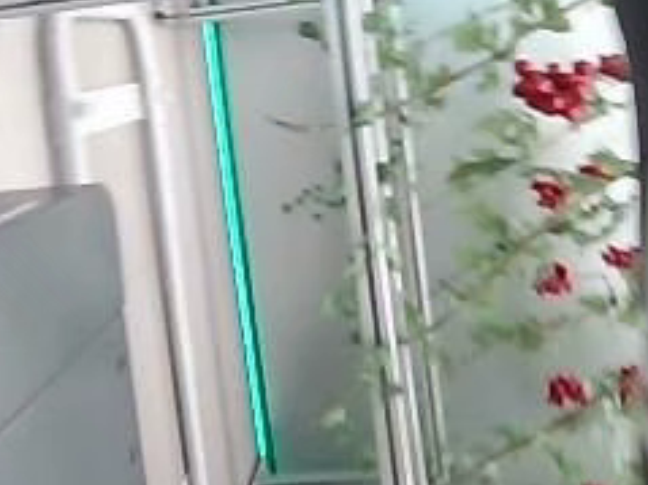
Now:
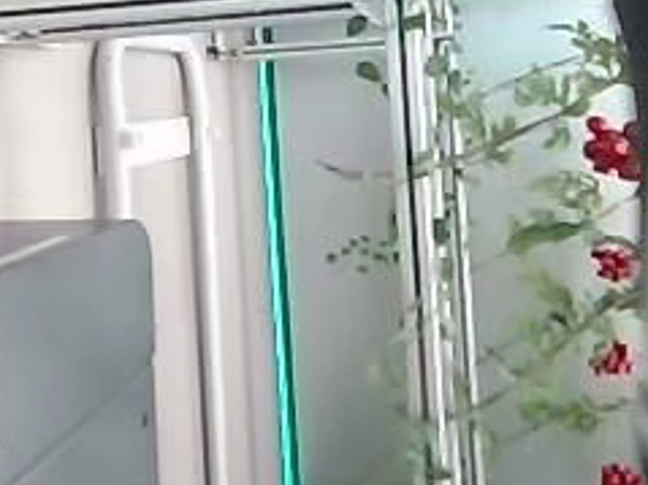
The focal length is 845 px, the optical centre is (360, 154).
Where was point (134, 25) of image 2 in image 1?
out of view
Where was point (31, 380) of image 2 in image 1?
[15, 334]
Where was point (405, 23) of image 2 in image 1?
out of view
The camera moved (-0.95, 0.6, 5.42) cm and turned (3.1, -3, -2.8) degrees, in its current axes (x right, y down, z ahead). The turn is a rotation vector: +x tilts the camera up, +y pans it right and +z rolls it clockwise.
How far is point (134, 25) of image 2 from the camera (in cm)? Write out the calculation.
Same point in image 1: out of view, so can't triangulate
Depth by eye ≈ 86.5 cm
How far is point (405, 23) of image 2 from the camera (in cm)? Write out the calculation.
Same point in image 1: out of view, so can't triangulate
Depth by eye ≈ 84.7 cm
